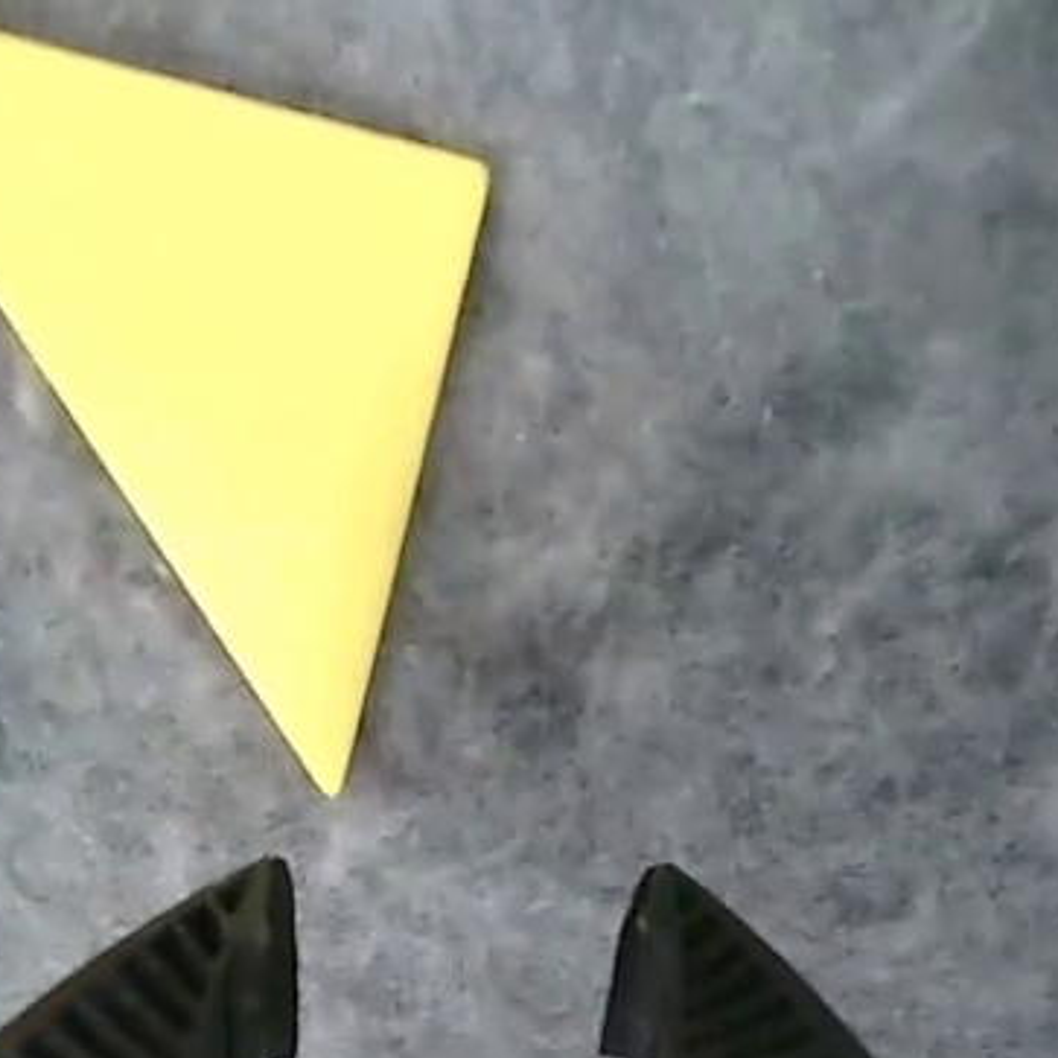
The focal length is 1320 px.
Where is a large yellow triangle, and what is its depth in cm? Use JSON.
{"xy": [231, 275], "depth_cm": 14.1}
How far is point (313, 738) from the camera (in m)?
0.153
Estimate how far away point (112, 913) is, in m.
0.163
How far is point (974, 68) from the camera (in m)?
0.139
